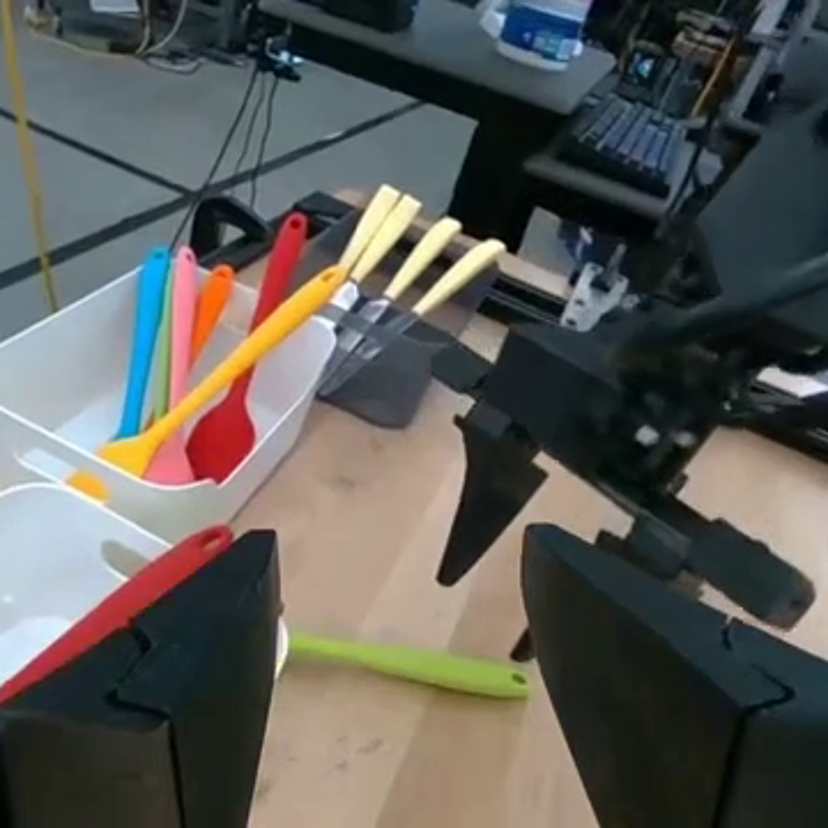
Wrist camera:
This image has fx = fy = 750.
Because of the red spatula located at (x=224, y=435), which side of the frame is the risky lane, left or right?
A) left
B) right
A)
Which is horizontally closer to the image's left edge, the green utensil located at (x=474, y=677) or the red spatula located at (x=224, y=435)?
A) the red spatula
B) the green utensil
A)
